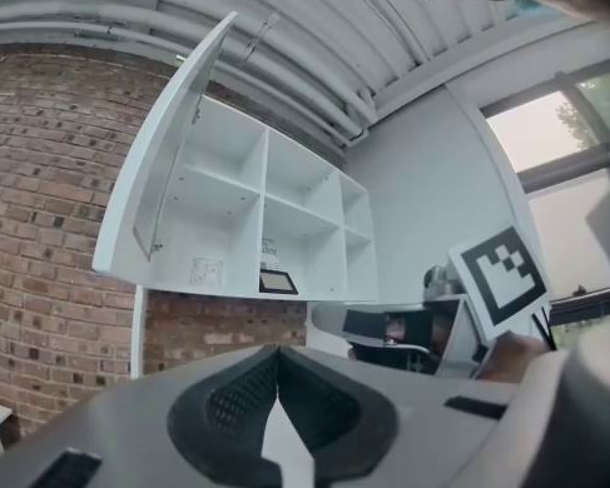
Input: Please tell me whether the cup near (206, 269) or the point at (128, 193) is farther from the camera.
(1) the point at (128, 193)
(2) the cup near (206, 269)
Output: 2
Input: What's the camera depth reading for the point at (242, 109)?
(1) 0.481 meters
(2) 2.227 meters
(3) 0.224 meters
(4) 1.035 meters
Output: 4
Input: The point at (297, 90) vs the point at (346, 383): is the first one farther from the camera?
(1) Yes
(2) No
Output: 1
Input: What's the camera's distance to the point at (242, 305)?
(1) 0.766 meters
(2) 3.493 meters
(3) 1.636 meters
Output: 1
Input: Please estimate how far the point at (242, 109) lies from the cup near (206, 269).
(1) 2.396 meters
(2) 1.056 meters
(3) 1.590 meters
(4) 3.610 meters
Output: 2
Input: What's the z-distance of the point at (169, 123) from the camera?
(1) 0.179 meters
(2) 0.821 meters
(3) 0.383 meters
(4) 0.083 meters
Output: 1
